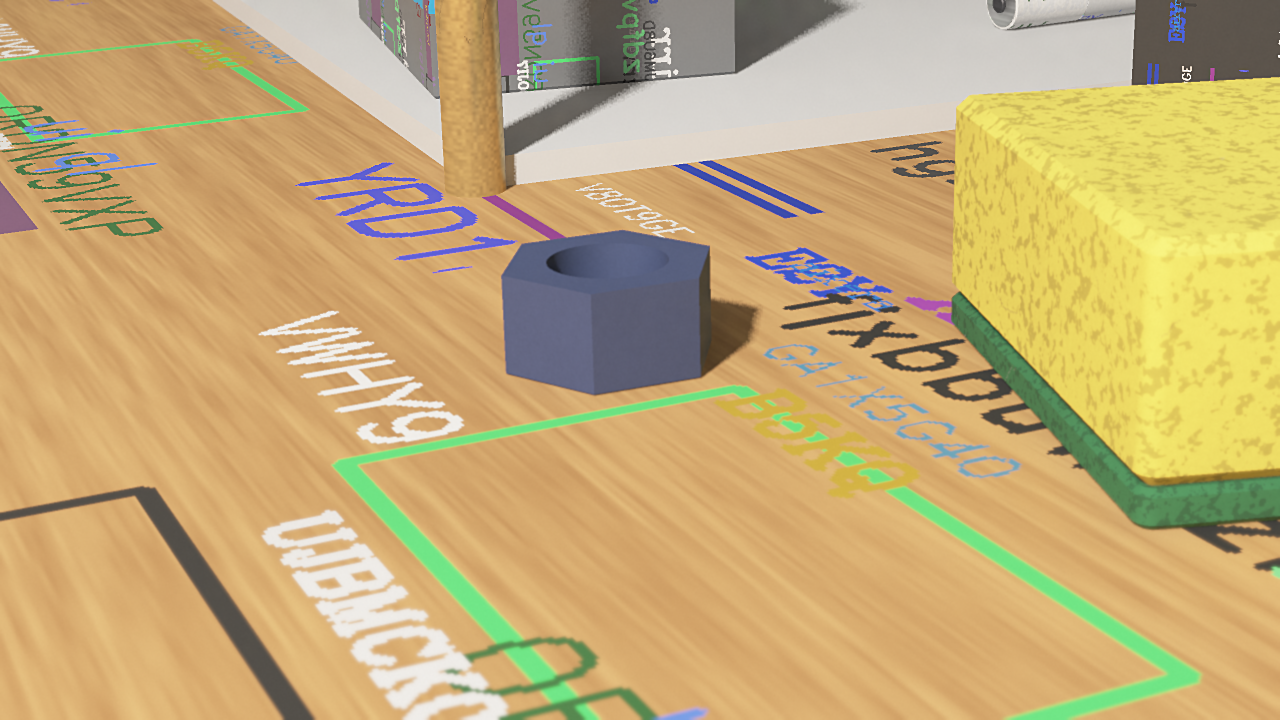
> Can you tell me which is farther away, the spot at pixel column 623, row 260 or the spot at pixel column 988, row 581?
the spot at pixel column 623, row 260
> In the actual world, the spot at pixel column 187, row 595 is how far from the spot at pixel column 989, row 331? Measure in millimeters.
141 millimetres
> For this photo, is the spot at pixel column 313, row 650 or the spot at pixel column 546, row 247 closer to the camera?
the spot at pixel column 313, row 650
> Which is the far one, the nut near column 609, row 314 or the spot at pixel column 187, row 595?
the nut near column 609, row 314
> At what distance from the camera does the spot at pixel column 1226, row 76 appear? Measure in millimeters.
467 millimetres
